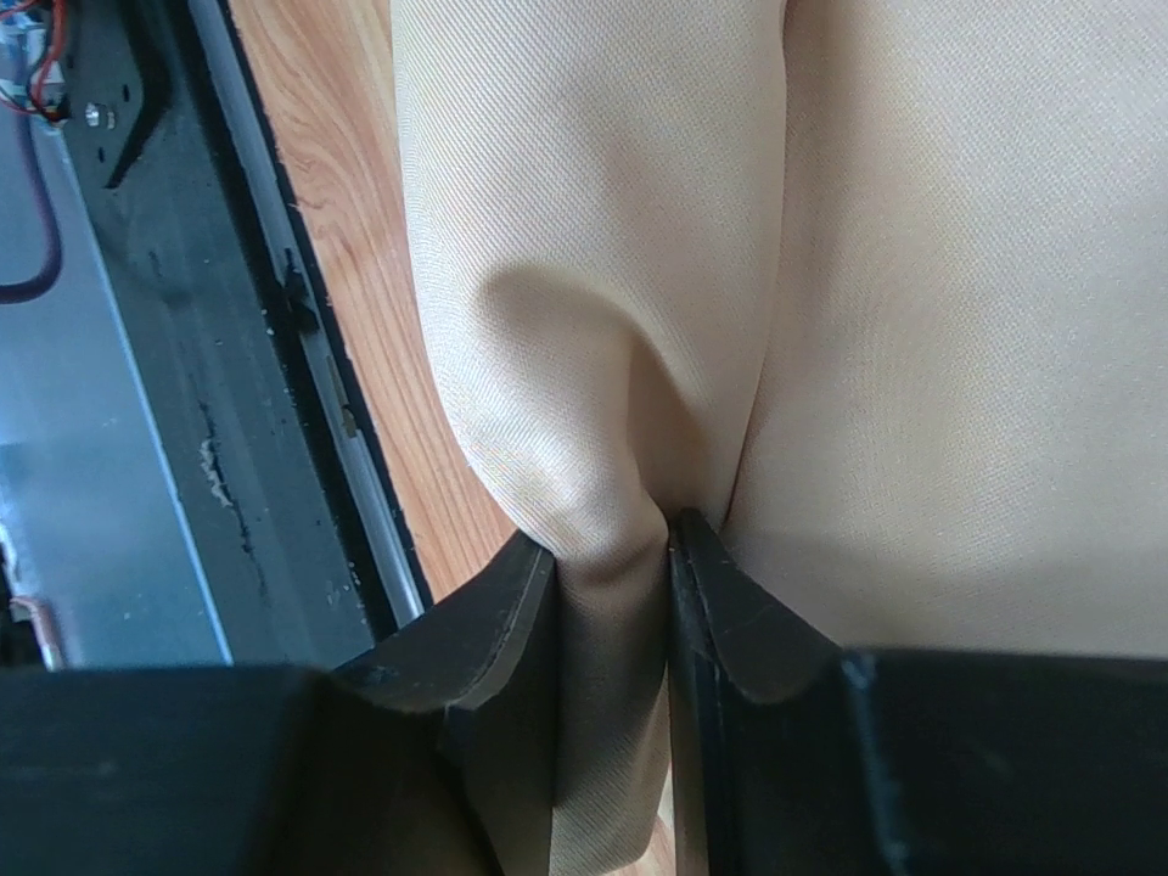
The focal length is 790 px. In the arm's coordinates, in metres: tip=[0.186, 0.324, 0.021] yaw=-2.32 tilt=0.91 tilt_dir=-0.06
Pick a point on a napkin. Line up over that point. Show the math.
Napkin: pixel (1035, 330)
Where the gripper would land: (657, 507)
Gap right in the picture ~ 0.067 m
Gap up in the picture ~ 0.040 m
Picture right, in the arm's axes = (cos(yaw), sin(yaw)) = (cos(-2.32), sin(-2.32)) = (-0.681, -0.732)
Picture up, in the arm's axes = (-sin(yaw), cos(yaw)) = (0.732, -0.681)
Move = gap right * picture right + gap up * picture up = 0.067 * (-0.681, -0.732) + 0.040 * (0.732, -0.681) = (-0.016, -0.076) m
Goal = tip + move = (0.186, 0.324) + (-0.016, -0.076) = (0.170, 0.248) m
Distance to move = sqrt((-0.016)**2 + (-0.076)**2) = 0.078 m
Lined up already (within 0.02 m)? 0.078 >= 0.02, so no
